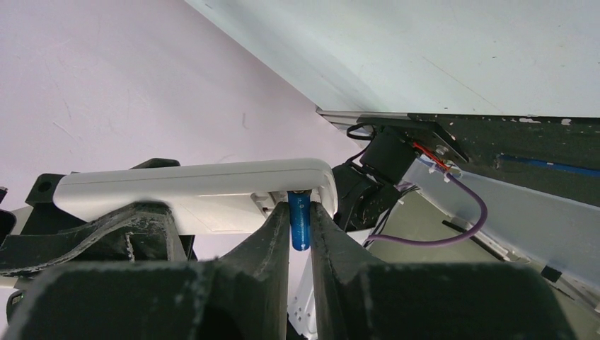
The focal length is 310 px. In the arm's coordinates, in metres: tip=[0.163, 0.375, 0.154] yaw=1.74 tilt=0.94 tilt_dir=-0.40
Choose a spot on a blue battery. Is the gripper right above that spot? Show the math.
Blue battery: at (298, 197)
Going straight down, the gripper lands: above the image
Offset right in the image ≈ -0.006 m
Offset up in the image ≈ 0.021 m, ignoring height (the point only appears below the landing spot because of the viewpoint)
Image right, in the arm's axes = (cos(yaw), sin(yaw)) = (cos(1.74), sin(1.74)) = (-0.168, 0.986)
Image up, in the arm's axes = (-sin(yaw), cos(yaw)) = (-0.986, -0.168)
Move = offset right · image right + offset up · image up = -0.006 · (-0.168, 0.986) + 0.021 · (-0.986, -0.168) = (-0.020, -0.009) m
Goal = tip + move = (0.163, 0.375) + (-0.020, -0.009) = (0.143, 0.366) m
Distance to move = √((-0.020)² + (-0.009)²) = 0.022 m
Lined up (within 0.02 m)? 0.022 ≥ 0.02, so no
